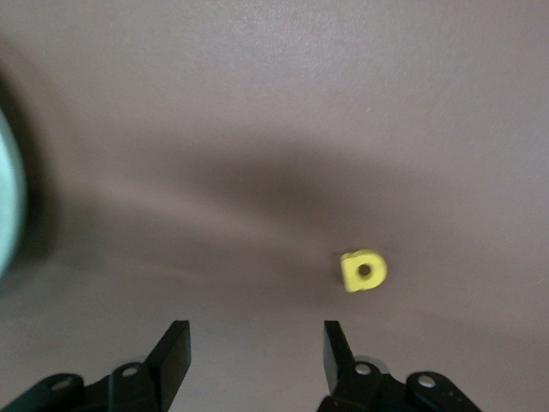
The depth of point (x=274, y=75) is 178 mm.
Measured in 3D, the distance from point (x=356, y=215) to point (x=121, y=198) is 143 mm.
When point (x=233, y=25) and point (x=356, y=215) are compared by camera distance, the farther is point (x=356, y=215).
Point (x=196, y=287) sits 219 mm from the camera.
